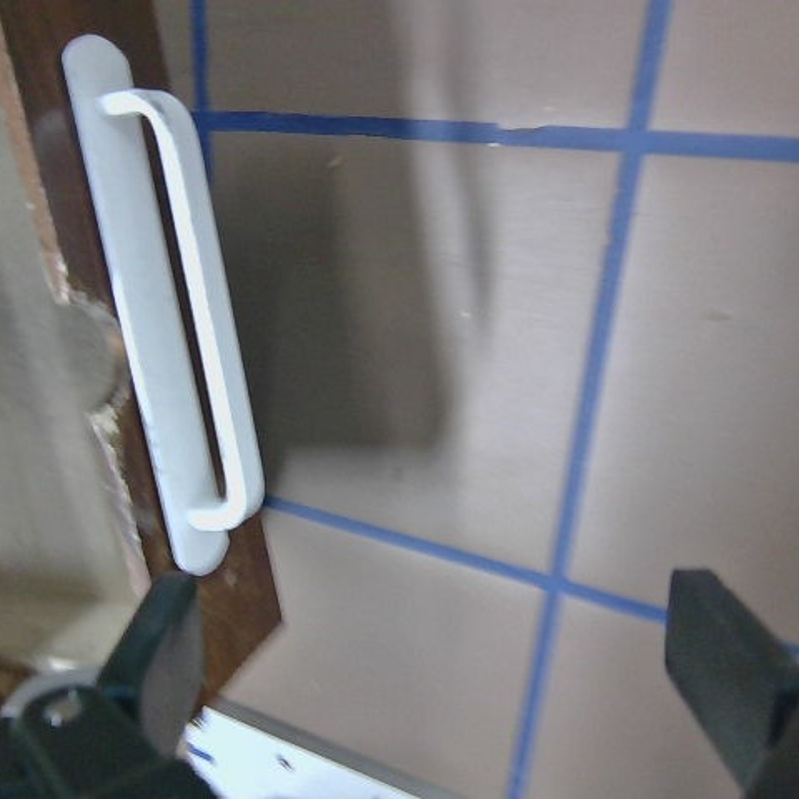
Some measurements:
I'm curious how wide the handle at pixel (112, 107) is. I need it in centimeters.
4.0
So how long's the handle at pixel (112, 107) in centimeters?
19.2
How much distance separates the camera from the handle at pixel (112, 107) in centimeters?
26.9
